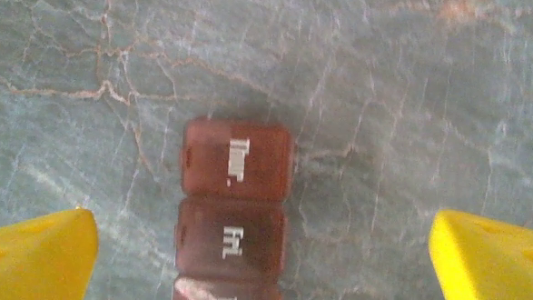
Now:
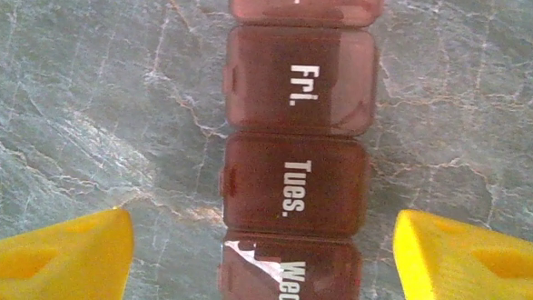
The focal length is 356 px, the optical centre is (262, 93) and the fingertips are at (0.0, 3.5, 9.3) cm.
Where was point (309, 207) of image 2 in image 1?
out of view
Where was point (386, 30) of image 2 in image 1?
[303, 187]
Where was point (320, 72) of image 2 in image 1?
[244, 234]
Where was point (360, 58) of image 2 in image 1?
[273, 225]
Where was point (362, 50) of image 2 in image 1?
[276, 219]
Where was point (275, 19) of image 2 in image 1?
[213, 195]
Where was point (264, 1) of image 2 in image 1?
[206, 182]
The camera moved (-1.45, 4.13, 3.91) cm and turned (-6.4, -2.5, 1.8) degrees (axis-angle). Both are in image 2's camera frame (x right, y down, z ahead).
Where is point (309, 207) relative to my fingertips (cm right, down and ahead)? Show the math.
In image 1: out of view, so can't triangulate
Estimated depth ≈ 9.9 cm
Right of the camera = (x - centre x) × depth / focal length = (309 - 262) × 9.9 / 356 = 1.3 cm
Down from the camera = (y - centre y) × depth / focal length = (207 - 93) × 9.9 / 356 = 3.2 cm
Offset = (right, down, depth) - fingertips = (1.3, 3.2, 9.9) - (0.0, 3.5, 9.3) = (1.3, -0.3, 0.6) cm
Would closing now pinch that exact spot? maybe
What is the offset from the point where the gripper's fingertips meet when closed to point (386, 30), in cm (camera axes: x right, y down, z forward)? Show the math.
In image 1: (303, 187)
Lens distortion: small
With the camera's turn undone = (303, 187) rotated by (6.4, 2.5, -1.8) degrees = (320, 144)
Disparity in y = 144 - 30 = 114 px
Pixels from centre = 144 - 93 = 51 px
Depth = (focal length × move down - pixels from centre × move ahead) / disparity = (356 × 4.13 - 51 × 3.91) / 114 = (1470.28 - 199.41) / 114 = 1270.87 / 114 = 11.1 cm
Right of the camera = (x - centre x) × depth / focal length = (386 - 262) × 11.1 / 356 = 3.9 cm
Down from the camera = (y - centre y) × depth / focal length = (30 - 93) × 11.1 / 356 = -2.0 cm
Offset = (right, down, depth) - fingertips = (3.9, -2.0, 11.1) - (0.0, 3.5, 9.3) = (3.9, -5.5, 1.8) cm
Would closing now pinch that exact spot? no
